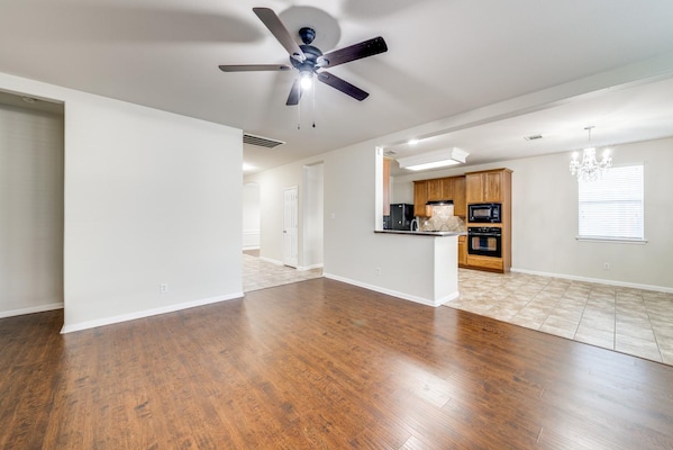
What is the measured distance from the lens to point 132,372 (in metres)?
2.15

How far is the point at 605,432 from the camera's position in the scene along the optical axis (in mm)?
1566

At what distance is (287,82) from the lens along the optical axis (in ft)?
8.95

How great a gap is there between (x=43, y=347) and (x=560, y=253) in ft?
27.3

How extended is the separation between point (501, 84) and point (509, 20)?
102 centimetres

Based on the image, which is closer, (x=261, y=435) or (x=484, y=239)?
(x=261, y=435)

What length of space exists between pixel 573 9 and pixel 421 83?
3.98 feet

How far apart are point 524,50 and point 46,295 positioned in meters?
6.36

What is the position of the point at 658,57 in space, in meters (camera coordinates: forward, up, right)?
(2.27, 1.46, 2.82)

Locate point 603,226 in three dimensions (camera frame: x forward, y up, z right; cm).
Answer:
(512, -3, 528)

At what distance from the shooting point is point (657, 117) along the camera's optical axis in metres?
3.59

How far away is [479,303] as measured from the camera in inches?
154

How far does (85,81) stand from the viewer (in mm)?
2742

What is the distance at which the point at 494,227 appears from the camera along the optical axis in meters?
5.98

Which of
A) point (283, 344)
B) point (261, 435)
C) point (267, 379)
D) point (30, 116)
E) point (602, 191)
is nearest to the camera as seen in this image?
point (261, 435)

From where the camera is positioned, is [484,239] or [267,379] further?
[484,239]

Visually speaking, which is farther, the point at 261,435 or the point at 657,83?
the point at 657,83

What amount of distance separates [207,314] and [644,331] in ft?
17.3

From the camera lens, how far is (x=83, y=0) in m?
1.72

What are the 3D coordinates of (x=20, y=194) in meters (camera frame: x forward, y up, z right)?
(3.42, 0.41, -4.19)

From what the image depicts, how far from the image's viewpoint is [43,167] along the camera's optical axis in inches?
139

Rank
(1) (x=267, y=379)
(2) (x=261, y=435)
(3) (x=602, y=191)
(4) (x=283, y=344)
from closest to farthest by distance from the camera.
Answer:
(2) (x=261, y=435), (1) (x=267, y=379), (4) (x=283, y=344), (3) (x=602, y=191)

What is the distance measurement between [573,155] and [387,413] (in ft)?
18.4
